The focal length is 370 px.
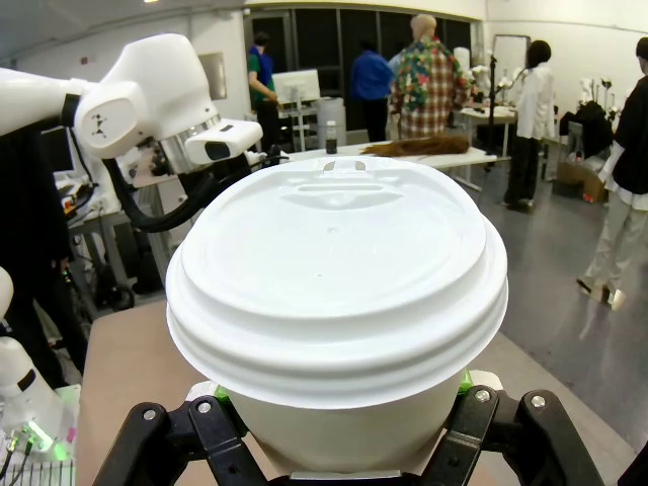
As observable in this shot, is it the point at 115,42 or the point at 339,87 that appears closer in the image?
the point at 115,42

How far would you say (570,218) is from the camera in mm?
3197

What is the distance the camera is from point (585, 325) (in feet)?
6.079

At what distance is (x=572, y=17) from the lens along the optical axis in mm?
3775

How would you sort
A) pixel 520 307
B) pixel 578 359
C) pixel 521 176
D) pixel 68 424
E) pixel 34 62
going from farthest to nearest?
1. pixel 34 62
2. pixel 521 176
3. pixel 520 307
4. pixel 578 359
5. pixel 68 424

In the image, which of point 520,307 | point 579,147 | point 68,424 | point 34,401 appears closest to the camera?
point 34,401

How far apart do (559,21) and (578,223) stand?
3560 millimetres

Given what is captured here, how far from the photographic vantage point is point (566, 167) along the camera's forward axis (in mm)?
3860

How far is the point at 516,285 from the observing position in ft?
7.576

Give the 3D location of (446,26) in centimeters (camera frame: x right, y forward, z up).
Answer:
(229.6, 583.1, 423.2)

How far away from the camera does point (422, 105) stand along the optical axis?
7.309 ft

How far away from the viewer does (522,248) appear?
2.739 meters

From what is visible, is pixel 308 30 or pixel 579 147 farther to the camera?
pixel 308 30

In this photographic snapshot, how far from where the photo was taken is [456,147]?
1946 mm

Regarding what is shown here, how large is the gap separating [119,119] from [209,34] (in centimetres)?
602.2

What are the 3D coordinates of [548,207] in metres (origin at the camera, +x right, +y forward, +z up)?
(2.400, 3.446, 0.466)

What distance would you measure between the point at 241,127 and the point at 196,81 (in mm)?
80

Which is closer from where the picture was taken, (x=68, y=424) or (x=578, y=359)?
(x=68, y=424)

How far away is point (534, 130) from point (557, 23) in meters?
3.127

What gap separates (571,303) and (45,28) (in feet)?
21.403

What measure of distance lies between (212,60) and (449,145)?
4.881 metres

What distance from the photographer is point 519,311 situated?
2.063 meters

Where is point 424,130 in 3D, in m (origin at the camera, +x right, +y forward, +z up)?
(0.668, 2.320, 0.804)
